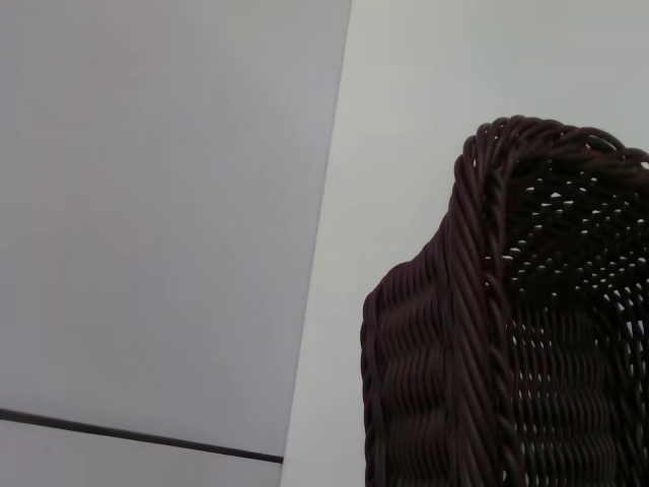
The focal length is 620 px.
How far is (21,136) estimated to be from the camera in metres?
0.319

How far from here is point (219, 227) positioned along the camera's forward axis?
1.370ft

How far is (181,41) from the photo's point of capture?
0.390m

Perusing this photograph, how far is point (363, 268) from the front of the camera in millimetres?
441

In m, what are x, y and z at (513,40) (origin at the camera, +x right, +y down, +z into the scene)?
(0.139, -0.146, 0.441)

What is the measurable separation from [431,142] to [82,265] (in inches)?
9.89

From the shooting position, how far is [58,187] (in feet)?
1.098

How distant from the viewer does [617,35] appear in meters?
0.405

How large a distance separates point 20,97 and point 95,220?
75 millimetres

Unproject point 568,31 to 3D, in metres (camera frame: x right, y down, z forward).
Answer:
(0.170, -0.145, 0.423)

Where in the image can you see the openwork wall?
(507, 335)

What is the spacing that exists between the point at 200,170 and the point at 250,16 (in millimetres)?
119

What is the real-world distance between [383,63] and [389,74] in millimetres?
13

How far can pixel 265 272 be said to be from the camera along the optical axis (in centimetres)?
45.1

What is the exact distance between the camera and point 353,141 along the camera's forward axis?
0.481 metres
